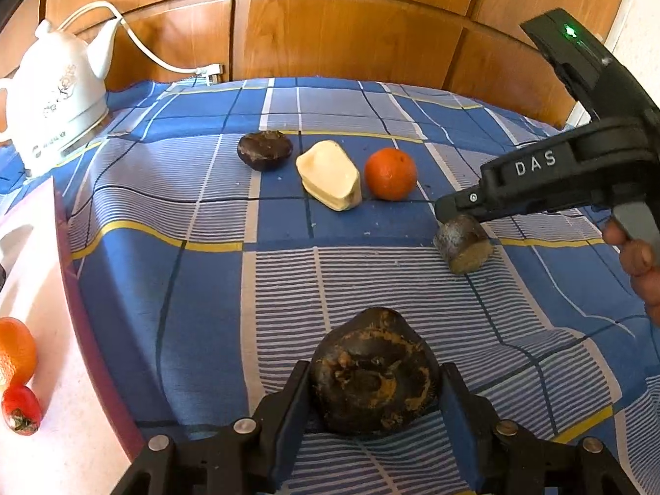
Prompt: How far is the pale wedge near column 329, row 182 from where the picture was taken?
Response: 18.4 centimetres

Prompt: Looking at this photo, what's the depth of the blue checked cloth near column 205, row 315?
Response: 12.6 centimetres

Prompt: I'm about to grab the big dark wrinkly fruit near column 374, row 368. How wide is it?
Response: 4.5 centimetres

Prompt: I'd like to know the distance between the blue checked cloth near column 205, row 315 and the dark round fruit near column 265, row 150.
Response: 13.9 centimetres

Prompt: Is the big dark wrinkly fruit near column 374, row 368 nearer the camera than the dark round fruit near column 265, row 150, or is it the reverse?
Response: the big dark wrinkly fruit

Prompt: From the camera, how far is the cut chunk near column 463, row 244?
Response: 16.5 centimetres

